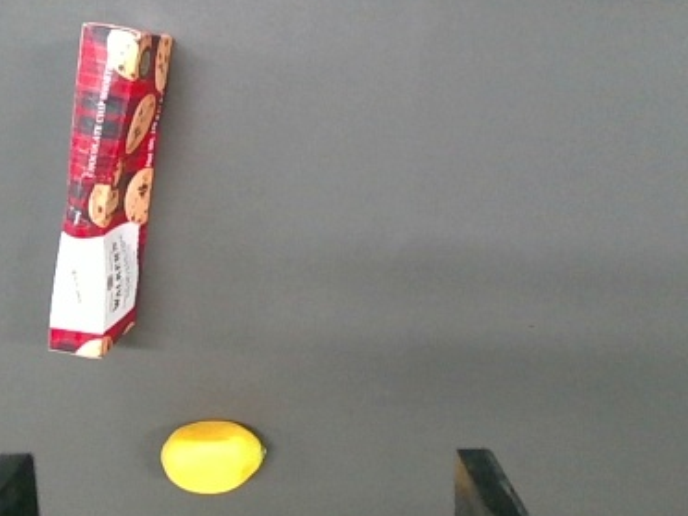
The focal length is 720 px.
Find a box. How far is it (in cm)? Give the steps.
Pixel: (122, 74)
Opposite edges: (84, 356), (128, 27)
Size in pixels = sqrt((128 - 84)^2 + (356 - 27)^2) = 332 px
Physical size ≈ 22.7 cm
Depth = focal length * physical size / size in pixels = 720 * 22.7 / 332 = 49.2 cm
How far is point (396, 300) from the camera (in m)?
0.582
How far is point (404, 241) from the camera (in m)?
0.572
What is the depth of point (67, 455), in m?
0.605
